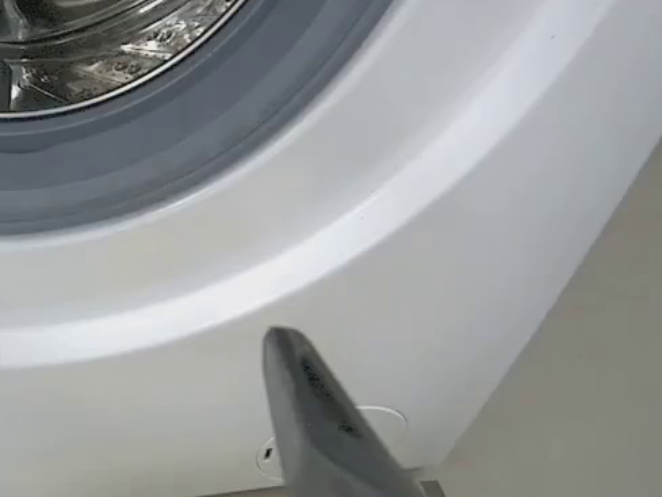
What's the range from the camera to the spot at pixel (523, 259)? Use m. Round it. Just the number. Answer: 0.42
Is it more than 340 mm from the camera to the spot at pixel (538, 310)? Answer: Yep.
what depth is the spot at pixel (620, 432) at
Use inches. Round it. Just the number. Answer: 28
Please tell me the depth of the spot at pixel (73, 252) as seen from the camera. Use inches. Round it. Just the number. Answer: 13
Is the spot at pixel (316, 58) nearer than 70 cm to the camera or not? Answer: Yep.
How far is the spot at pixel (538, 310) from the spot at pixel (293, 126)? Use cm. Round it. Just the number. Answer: 22
